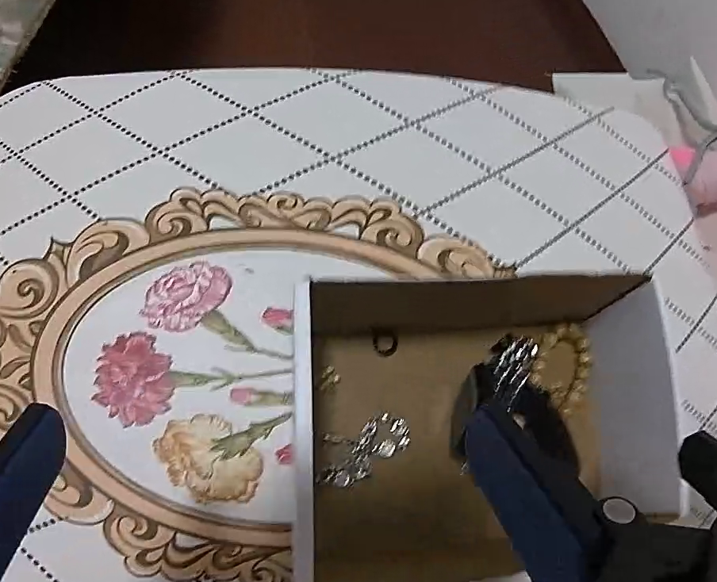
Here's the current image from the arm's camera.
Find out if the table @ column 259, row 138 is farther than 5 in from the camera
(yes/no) Yes
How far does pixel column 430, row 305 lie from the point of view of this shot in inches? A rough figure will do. 9 in
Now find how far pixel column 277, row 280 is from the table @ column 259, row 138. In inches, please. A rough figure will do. 4 in
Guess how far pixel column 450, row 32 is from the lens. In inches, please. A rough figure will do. 39 in
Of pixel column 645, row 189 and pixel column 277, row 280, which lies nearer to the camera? Pixel column 277, row 280
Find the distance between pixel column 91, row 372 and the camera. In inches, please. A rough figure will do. 9 in
